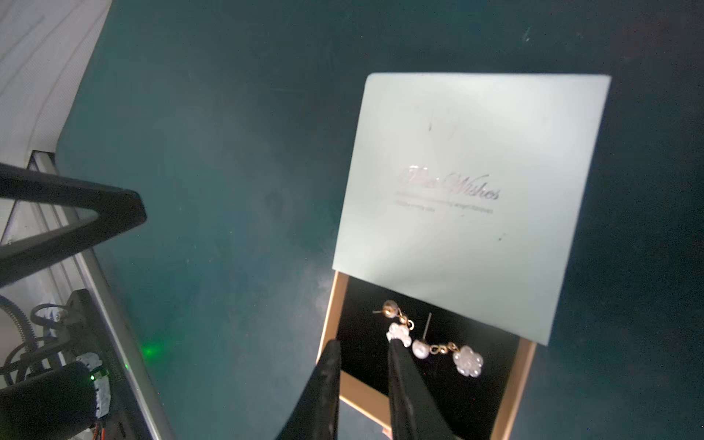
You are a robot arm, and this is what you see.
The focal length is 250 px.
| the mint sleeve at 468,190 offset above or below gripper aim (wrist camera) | up by 0.052 metres |
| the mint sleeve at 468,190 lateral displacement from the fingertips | right by 0.046 metres |
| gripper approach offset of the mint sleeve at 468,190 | 0.032 metres |
